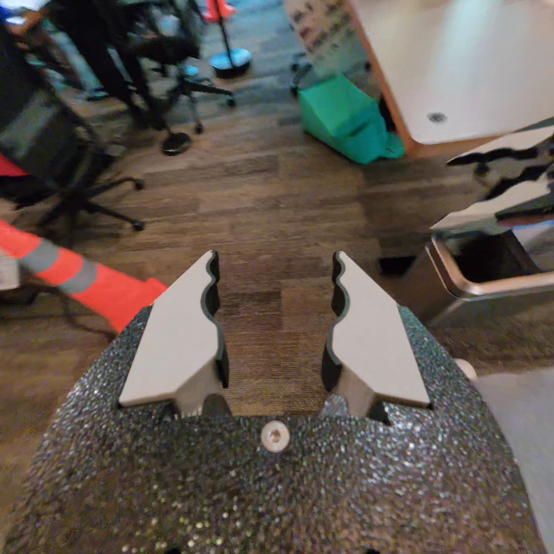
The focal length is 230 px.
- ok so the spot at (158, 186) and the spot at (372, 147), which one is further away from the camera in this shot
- I think the spot at (158, 186).
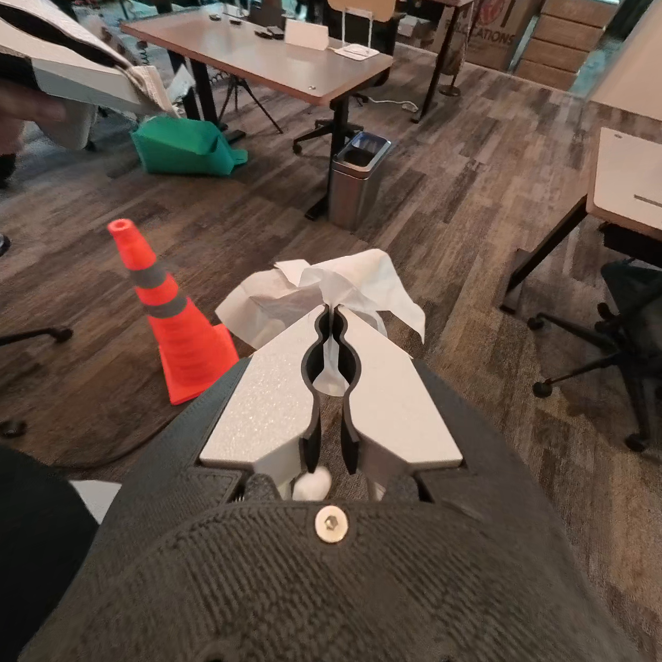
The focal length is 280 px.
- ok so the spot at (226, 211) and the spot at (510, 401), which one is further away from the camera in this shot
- I think the spot at (226, 211).
